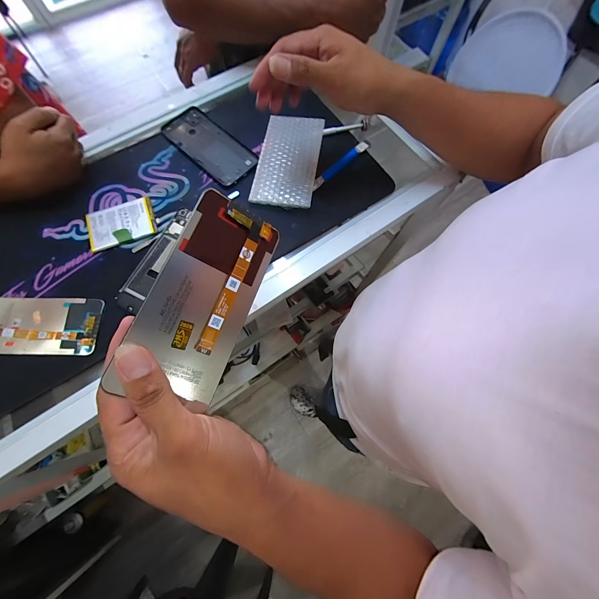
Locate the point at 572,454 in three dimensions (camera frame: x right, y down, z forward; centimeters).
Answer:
(12.5, 7.1, 13.1)

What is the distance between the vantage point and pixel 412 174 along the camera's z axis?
21.79 inches

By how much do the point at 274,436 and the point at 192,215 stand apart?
127.2 cm

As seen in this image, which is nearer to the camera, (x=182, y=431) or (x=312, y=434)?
(x=182, y=431)

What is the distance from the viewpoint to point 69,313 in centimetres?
33.8

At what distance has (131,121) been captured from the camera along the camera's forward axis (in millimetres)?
1649

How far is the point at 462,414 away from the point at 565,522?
2.17 inches

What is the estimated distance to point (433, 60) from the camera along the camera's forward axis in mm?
1257

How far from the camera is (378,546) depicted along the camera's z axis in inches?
9.45

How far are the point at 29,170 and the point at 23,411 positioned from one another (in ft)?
0.966

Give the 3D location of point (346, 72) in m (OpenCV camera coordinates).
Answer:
(0.045, -0.224, 0.265)

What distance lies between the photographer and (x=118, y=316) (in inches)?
13.35

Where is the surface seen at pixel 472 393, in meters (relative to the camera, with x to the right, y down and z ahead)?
(0.103, 0.056, 0.168)

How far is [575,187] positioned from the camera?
0.605 feet

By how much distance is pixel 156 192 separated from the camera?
1.306 feet

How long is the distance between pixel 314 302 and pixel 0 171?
26.43 inches

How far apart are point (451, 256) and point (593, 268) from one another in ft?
0.330

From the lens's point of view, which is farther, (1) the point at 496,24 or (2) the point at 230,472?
(1) the point at 496,24

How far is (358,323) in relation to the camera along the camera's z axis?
14.37 inches

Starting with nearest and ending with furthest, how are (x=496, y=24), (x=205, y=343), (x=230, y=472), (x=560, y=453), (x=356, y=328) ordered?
(x=560, y=453) → (x=230, y=472) → (x=205, y=343) → (x=356, y=328) → (x=496, y=24)

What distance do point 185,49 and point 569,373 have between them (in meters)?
0.721

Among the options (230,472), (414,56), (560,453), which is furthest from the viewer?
(414,56)

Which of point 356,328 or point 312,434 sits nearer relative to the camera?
point 356,328
